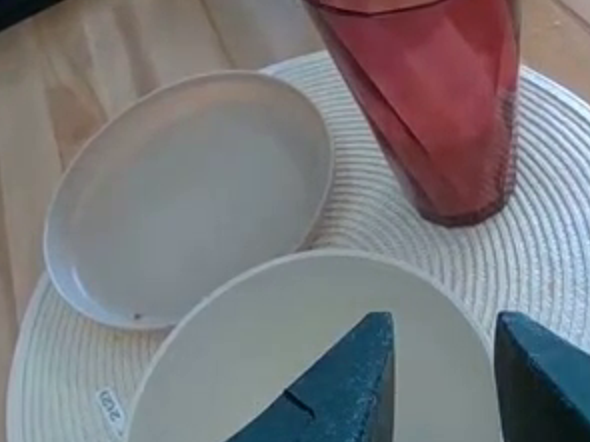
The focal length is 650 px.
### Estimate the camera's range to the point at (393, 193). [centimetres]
Roughly 37.1 cm

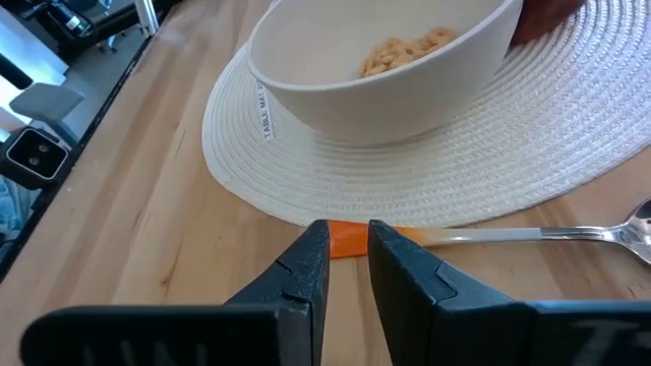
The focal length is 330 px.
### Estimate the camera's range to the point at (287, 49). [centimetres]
Roughly 21.5 cm

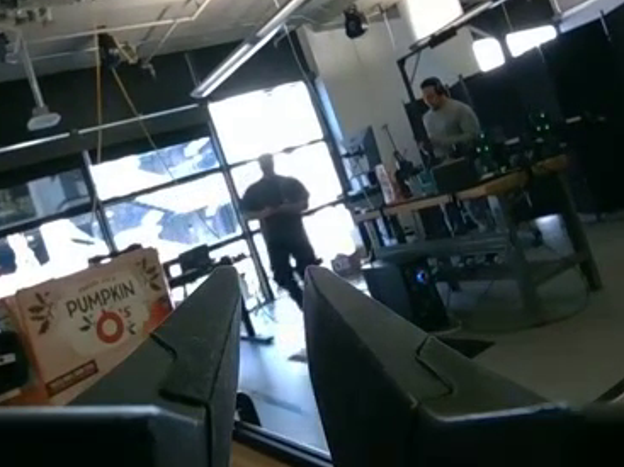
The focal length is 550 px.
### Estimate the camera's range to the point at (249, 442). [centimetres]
Roughly 71.3 cm

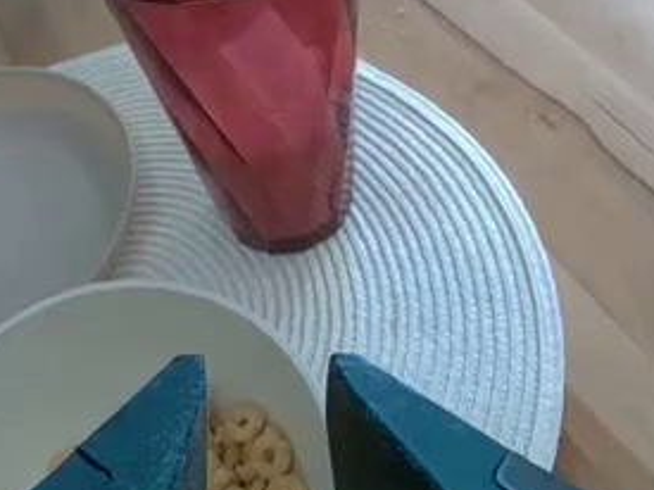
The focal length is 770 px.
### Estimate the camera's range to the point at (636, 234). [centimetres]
Roughly 34.6 cm

